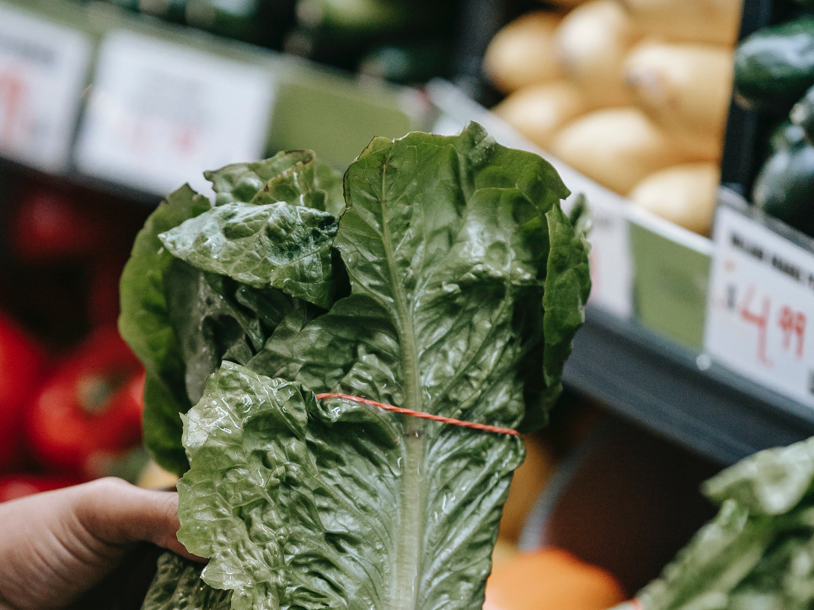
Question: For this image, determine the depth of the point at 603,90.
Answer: 1.30 m

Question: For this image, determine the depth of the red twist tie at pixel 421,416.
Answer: 0.96 m

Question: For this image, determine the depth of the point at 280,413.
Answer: 0.95 m

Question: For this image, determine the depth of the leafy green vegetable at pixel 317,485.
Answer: 0.96 m

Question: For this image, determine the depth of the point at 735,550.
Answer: 0.85 m

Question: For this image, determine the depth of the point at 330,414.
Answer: 0.96 m

